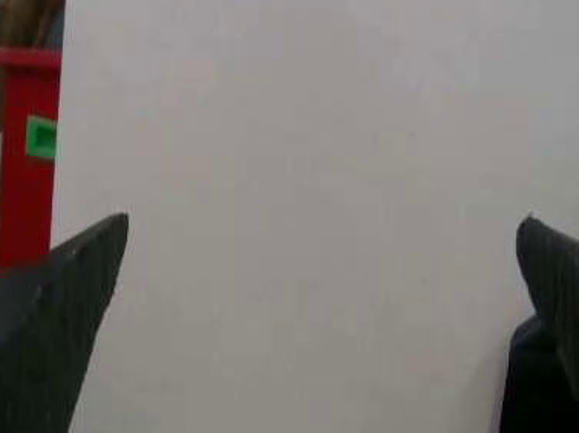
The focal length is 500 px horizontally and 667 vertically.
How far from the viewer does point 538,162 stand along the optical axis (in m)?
0.445

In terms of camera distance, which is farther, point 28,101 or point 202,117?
point 28,101

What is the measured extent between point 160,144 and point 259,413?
222mm

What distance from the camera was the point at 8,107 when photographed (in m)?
0.669

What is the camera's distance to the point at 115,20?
1.593 feet

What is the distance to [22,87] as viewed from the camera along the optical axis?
26.18 inches

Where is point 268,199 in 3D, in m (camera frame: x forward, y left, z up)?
(0.478, 0.020, 0.012)

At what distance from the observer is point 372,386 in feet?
1.561

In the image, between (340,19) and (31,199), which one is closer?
(340,19)

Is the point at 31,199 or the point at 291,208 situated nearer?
the point at 291,208

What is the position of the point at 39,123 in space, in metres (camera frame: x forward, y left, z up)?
(0.662, 0.335, 0.093)

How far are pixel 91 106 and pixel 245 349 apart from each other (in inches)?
9.35

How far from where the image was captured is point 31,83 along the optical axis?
0.662 metres

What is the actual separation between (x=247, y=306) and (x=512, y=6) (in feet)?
1.031

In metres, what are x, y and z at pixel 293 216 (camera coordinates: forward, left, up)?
(0.476, -0.004, 0.000)

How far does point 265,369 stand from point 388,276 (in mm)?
137

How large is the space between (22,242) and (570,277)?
0.702 meters

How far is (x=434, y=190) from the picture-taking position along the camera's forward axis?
0.458 meters

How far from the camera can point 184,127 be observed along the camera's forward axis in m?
0.484

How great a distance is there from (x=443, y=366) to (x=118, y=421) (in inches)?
12.93

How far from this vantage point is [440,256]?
461 mm
